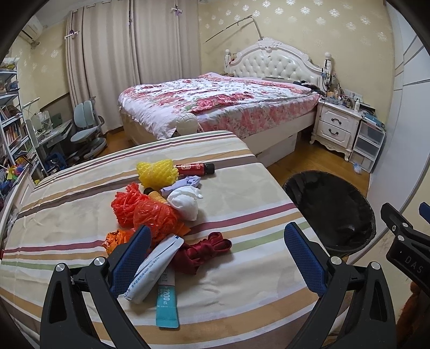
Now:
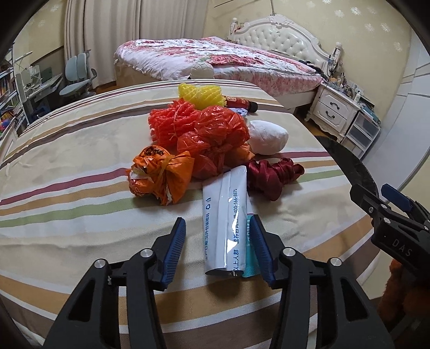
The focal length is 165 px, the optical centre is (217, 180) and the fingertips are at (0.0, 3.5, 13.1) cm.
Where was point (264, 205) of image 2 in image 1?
[187, 277]
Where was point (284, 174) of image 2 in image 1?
[204, 252]
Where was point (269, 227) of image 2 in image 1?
[187, 296]
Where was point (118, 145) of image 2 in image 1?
[98, 219]
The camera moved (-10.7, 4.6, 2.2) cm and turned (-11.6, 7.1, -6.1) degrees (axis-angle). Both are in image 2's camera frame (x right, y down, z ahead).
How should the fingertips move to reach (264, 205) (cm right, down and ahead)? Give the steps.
In image 1: (187, 277)
Lens distortion: too large to triangulate
Depth ≈ 14.9 cm
Right of the camera ≈ 4.4 cm
Down from the camera ≈ 2.4 cm
From the fingertips = (right, down, depth) - fingertips = (4.4, 2.4, 14.9) - (0.0, 3.5, 13.1) = (4.4, -1.1, 1.8) cm
Would closing now pinch that exact spot? no
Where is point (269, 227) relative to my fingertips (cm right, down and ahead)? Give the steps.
In image 1: (187, 296)
Lens distortion: too large to triangulate
Depth ≈ 13.6 cm
Right of the camera ≈ 4.6 cm
Down from the camera ≈ 4.1 cm
From the fingertips = (right, down, depth) - fingertips = (4.6, 4.1, 13.6) - (0.0, 3.5, 13.1) = (4.6, 0.6, 0.5) cm
Would closing now pinch that exact spot? maybe
